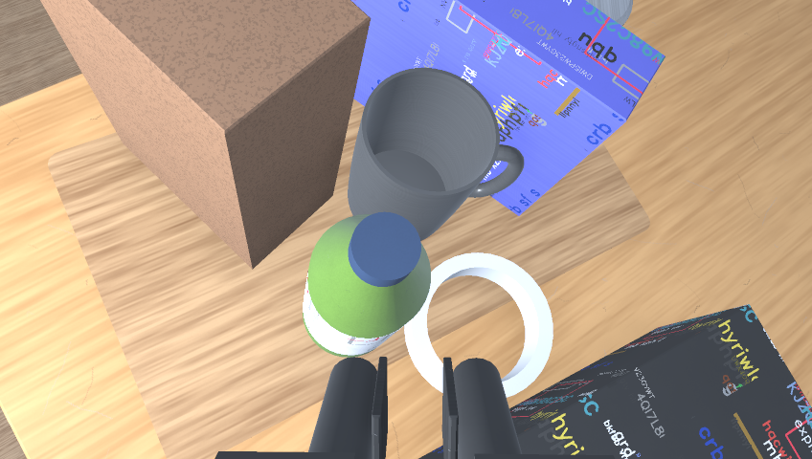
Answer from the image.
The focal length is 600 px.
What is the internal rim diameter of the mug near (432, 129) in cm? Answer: 7.4
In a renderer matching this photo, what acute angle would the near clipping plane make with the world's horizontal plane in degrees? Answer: 21
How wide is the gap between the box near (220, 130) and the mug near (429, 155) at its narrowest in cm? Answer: 0.8
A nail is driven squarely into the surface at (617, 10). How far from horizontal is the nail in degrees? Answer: 90
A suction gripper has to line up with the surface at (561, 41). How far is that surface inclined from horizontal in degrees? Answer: 0
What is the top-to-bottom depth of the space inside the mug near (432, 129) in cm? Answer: 10.1
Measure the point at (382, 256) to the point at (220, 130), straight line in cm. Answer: 8.2
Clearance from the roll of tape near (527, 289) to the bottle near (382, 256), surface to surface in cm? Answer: 0.7
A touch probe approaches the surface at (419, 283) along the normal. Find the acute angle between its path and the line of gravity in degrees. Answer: 61
